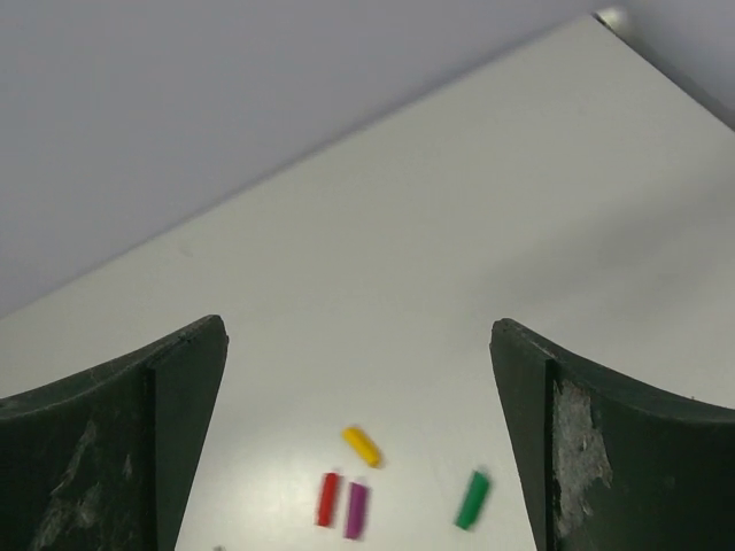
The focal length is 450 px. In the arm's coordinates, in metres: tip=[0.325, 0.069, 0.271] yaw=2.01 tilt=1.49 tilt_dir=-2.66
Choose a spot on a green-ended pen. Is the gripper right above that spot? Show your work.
Green-ended pen: at (478, 487)
Going straight down, the gripper lands at: (508, 467)
Error right in the image ≈ -0.023 m
Error up in the image ≈ -0.014 m
Image right, in the arm's axes = (cos(yaw), sin(yaw)) = (cos(2.01), sin(2.01)) = (-0.425, 0.905)
Image up, in the arm's axes = (-sin(yaw), cos(yaw)) = (-0.905, -0.425)
Move = error right * image right + error up * image up = -0.023 * (-0.425, 0.905) + (-0.014) * (-0.905, -0.425) = (0.022, -0.015) m
New position = tip + move = (0.325, 0.069) + (0.022, -0.015) = (0.347, 0.054) m
Length of the move = sqrt(0.022^2 + (-0.015)^2) = 0.027 m
Lined up (within 0.02 m)? 0.027 >= 0.02, so no
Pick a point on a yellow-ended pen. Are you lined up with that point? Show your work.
Yellow-ended pen: at (353, 435)
Going straight down, the gripper lands at: (508, 467)
Error right in the image ≈ -0.128 m
Error up in the image ≈ 0.034 m
Image right, in the arm's axes = (cos(yaw), sin(yaw)) = (cos(2.01), sin(2.01)) = (-0.425, 0.905)
Image up, in the arm's axes = (-sin(yaw), cos(yaw)) = (-0.905, -0.425)
Move = error right * image right + error up * image up = -0.128 * (-0.425, 0.905) + 0.034 * (-0.905, -0.425) = (0.024, -0.130) m
New position = tip + move = (0.325, 0.069) + (0.024, -0.130) = (0.349, -0.061) m
Length of the move = sqrt(0.024^2 + (-0.130)^2) = 0.132 m
Lined up (within 0.02 m)? 0.132 >= 0.02, so no
